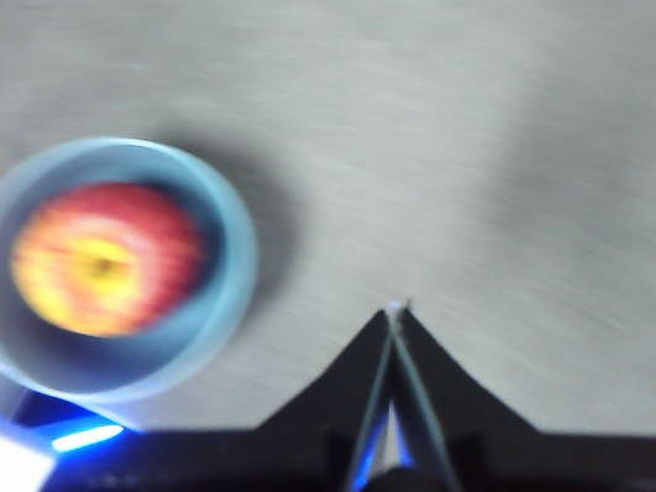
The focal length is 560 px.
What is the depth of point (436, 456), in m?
0.079
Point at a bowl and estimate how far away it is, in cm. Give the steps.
Position in the image: (73, 366)
Edges: (124, 139), (124, 401)
Apparent size = 401 - 139 = 262 px
Real size: about 12.1 cm
Distance from the camera = focal length * real size / apparent size = 560 * 12.1 / 262 = 25.9 cm
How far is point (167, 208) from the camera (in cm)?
26.3
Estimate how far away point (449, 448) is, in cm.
7.3
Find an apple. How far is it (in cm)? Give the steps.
Position in the image: (109, 255)
Edges: (49, 200), (163, 314)
Apparent size = sqrt((163 - 49)^2 + (314 - 200)^2) = 161 px
Real size: about 7.1 cm
Distance from the camera = focal length * real size / apparent size = 560 * 7.1 / 161 = 24.7 cm
